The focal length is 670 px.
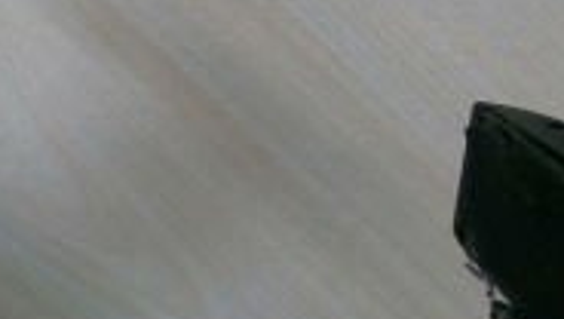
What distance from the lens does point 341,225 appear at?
0.192 metres

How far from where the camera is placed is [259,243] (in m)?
0.190

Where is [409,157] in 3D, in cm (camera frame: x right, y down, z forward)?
(3.3, -0.1, 19.0)

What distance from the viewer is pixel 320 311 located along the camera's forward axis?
199 mm

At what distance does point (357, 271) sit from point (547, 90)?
0.228 ft

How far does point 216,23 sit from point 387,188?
2.56 inches

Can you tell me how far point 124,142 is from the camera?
0.576ft

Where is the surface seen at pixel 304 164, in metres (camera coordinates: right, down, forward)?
(0.005, 0.001, 0.186)

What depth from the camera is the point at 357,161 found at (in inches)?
7.39

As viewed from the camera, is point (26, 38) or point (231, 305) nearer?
point (26, 38)

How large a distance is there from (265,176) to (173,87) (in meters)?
0.035

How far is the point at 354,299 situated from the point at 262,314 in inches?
1.03

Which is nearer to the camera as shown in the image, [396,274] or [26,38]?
[26,38]

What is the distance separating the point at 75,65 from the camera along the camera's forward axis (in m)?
0.168

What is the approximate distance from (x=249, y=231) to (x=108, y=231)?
39 millimetres

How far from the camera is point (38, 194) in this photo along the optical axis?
0.176 meters

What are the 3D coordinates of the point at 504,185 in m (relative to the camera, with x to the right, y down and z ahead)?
(0.028, 0.003, 0.094)

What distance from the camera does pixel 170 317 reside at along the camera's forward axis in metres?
0.192

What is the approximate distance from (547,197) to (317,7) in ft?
0.329

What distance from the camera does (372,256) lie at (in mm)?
196
